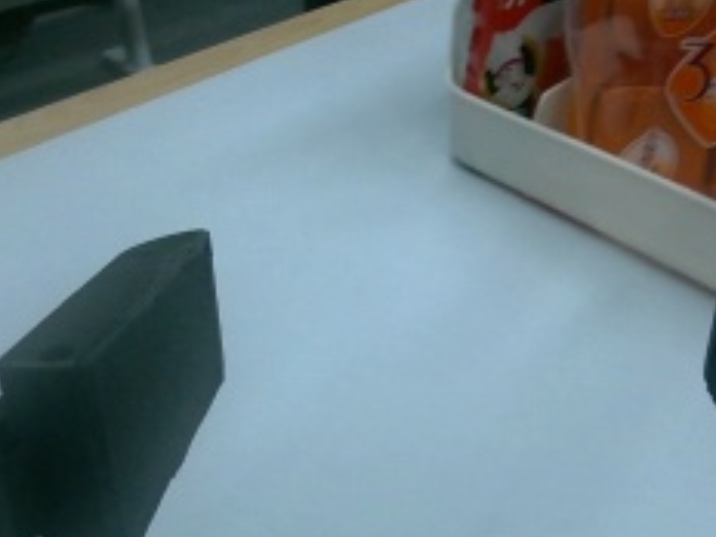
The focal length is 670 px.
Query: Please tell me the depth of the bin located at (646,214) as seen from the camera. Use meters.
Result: 0.312 meters
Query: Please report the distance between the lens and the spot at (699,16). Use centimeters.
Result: 29.7 centimeters
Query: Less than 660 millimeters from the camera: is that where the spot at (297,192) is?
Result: Yep
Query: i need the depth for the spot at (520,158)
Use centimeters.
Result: 35.6 centimeters
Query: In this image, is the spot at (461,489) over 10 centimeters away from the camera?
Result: Yep
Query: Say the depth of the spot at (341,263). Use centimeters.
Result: 33.4 centimeters
